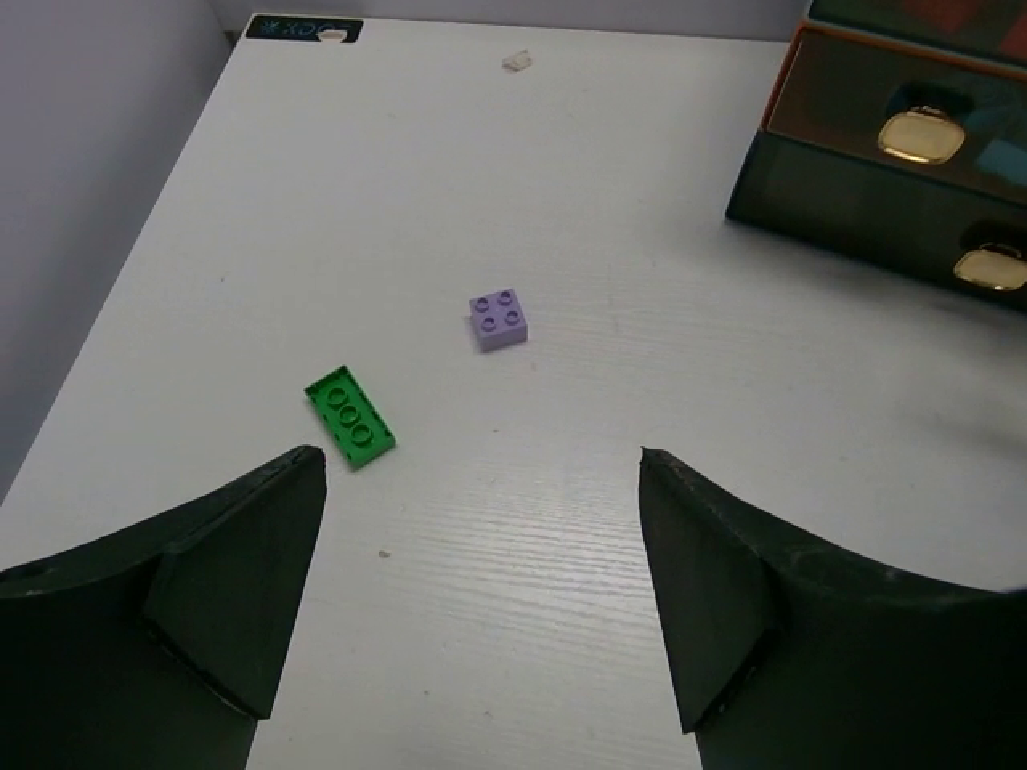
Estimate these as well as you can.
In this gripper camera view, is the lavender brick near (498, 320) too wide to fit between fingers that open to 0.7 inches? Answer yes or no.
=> yes
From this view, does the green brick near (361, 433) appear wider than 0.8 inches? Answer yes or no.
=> yes
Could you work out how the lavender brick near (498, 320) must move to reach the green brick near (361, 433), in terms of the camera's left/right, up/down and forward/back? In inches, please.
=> left: 3.4, down: 2.9, back: 0.7
